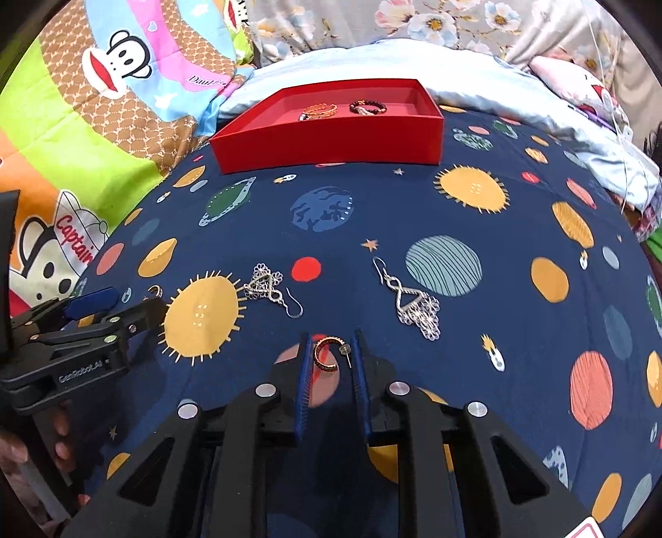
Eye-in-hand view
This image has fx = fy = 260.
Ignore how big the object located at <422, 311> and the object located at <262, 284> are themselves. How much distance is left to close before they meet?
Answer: 0.05m
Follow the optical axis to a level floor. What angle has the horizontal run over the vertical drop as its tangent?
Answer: 39 degrees
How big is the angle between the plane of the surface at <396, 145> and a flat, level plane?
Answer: 89 degrees
